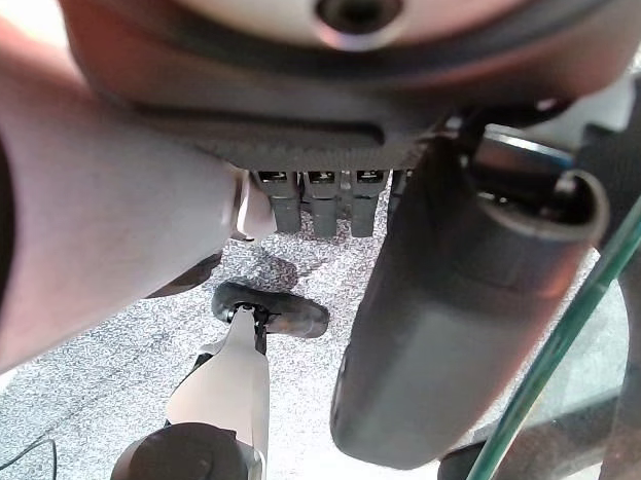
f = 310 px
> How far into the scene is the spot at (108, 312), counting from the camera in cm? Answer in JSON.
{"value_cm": 7.3}
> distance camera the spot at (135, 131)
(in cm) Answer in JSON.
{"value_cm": 6.3}
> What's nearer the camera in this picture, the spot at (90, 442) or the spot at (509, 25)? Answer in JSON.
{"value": "spot at (509, 25)"}
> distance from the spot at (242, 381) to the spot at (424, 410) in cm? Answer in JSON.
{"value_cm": 29.7}
